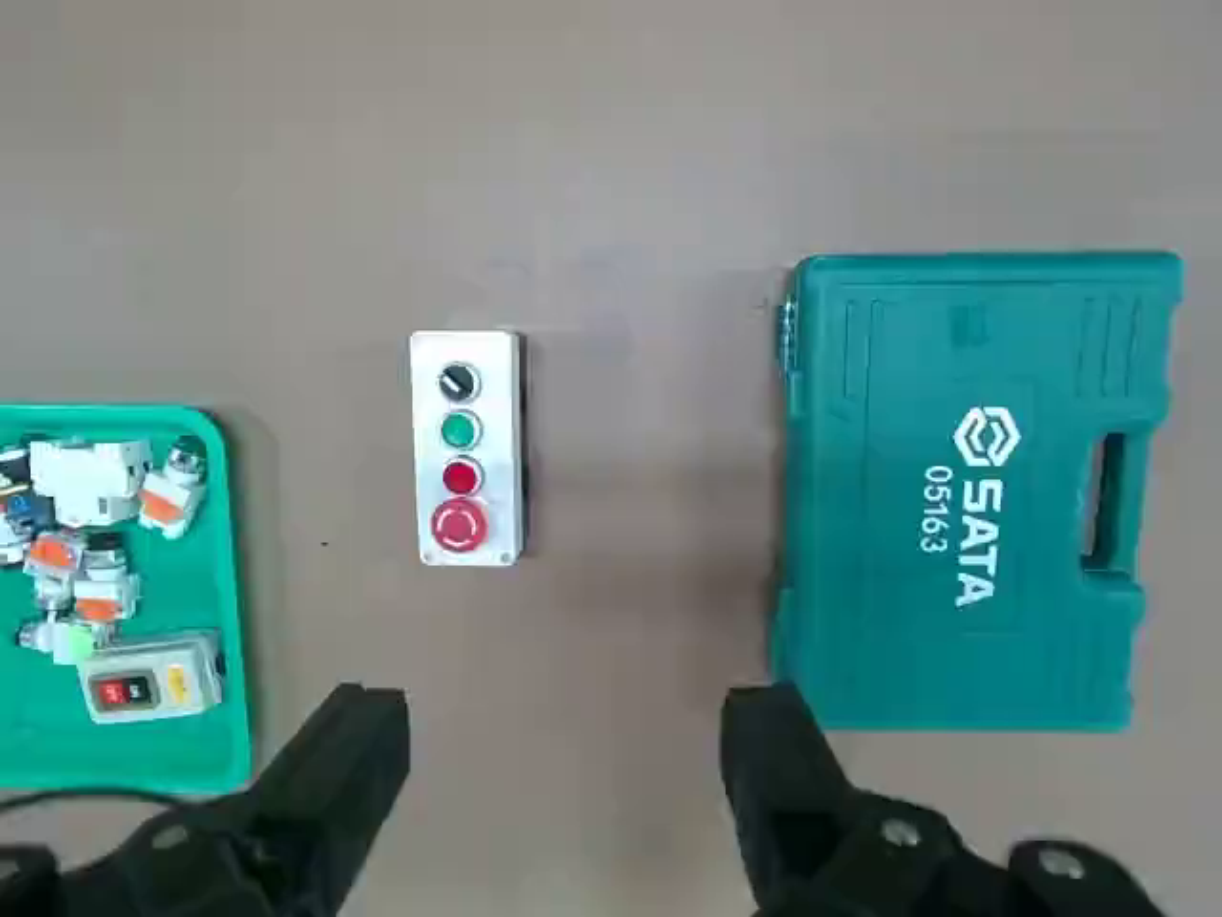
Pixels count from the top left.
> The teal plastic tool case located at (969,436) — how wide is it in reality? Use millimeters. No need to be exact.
259
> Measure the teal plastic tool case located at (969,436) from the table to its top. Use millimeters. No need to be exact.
73
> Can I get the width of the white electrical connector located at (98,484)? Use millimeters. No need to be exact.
83
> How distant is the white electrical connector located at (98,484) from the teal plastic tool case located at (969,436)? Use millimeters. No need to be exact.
658
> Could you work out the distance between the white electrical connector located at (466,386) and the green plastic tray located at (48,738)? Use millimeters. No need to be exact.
522
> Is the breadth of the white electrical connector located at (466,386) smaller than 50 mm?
nope
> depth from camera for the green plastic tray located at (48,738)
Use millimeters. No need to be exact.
654
